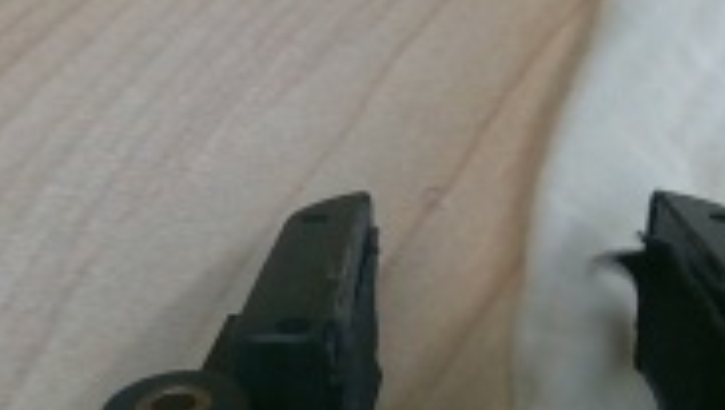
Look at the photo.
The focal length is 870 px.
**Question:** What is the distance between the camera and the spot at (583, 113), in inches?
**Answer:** 5.0 inches.

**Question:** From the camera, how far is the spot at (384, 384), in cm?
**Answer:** 10.9 centimeters.

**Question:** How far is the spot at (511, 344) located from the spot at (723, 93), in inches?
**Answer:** 2.1 inches.

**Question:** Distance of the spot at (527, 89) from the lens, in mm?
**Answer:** 128 millimeters.

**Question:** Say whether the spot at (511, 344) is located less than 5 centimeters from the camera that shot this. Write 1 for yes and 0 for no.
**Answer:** 0

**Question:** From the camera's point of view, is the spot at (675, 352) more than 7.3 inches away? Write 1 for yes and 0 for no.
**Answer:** 0

